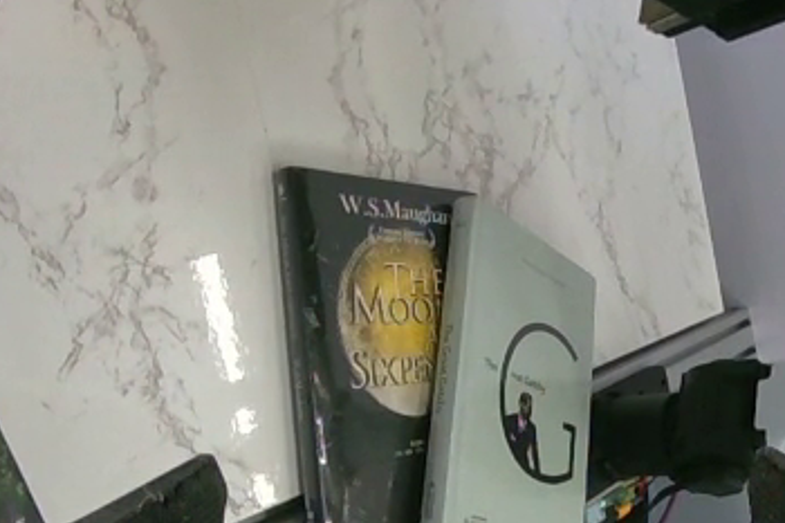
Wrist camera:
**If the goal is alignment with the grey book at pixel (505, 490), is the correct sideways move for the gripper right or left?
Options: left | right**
right

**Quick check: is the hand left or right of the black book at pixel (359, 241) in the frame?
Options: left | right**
right

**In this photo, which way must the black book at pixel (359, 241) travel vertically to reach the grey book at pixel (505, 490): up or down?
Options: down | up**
down

